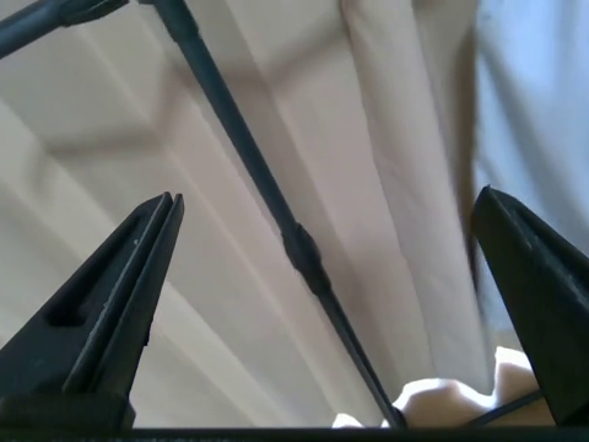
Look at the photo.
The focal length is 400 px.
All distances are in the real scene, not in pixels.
how far is it pixel 30,55 to pixel 366,19
Reply in plain English. Answer: My estimate is 280 mm.
Please tell me the depth of pixel 404,60 as seen from the camera. Reply in plain English. Answer: About 350 mm from the camera.
Please report the distance between the lens and pixel 30,55. Reply in plain English. Answer: It's about 322 mm away.
